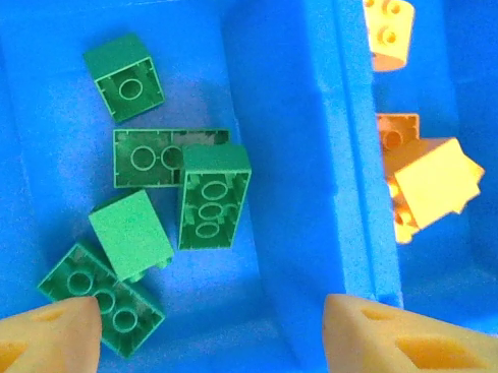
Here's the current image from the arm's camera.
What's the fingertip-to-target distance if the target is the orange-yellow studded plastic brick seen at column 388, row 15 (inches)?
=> Roughly 7.7 in.
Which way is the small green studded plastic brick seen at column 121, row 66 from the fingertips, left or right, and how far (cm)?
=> Something like 4.6 cm left.
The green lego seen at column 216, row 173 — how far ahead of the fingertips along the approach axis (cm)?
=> Approx. 10.3 cm.
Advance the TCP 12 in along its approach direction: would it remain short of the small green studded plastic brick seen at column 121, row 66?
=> no
